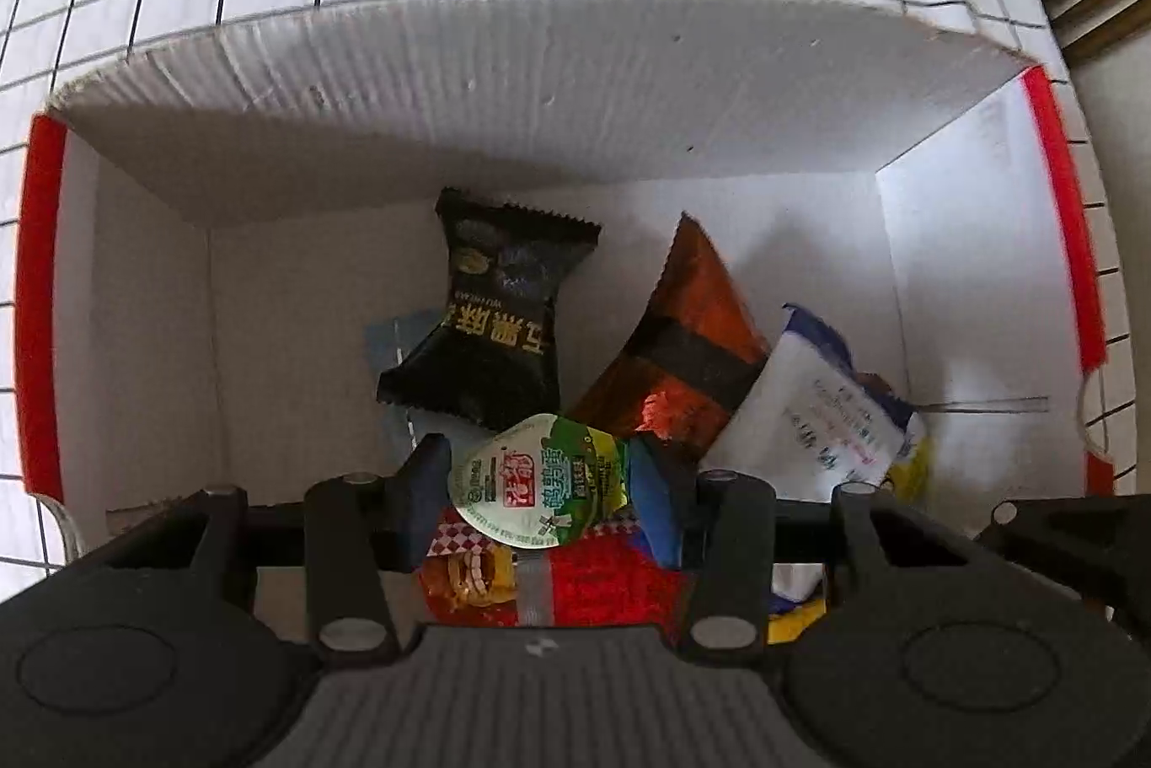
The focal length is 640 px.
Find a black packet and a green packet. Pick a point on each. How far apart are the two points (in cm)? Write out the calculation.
Black packet: pixel (487, 362), depth ≈ 18.0 cm
Green packet: pixel (534, 487), depth ≈ 14.4 cm
Offset across the image ≈ 3.0 cm
Depth offset = 18.0 − 14.4 = 3.6 cm
Distance = √(offset across the image² + depth offset²) = √(3.0² + 3.6²) = 4.7 cm
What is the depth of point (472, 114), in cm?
17.2
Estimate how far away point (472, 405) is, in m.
0.180
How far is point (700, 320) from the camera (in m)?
0.188
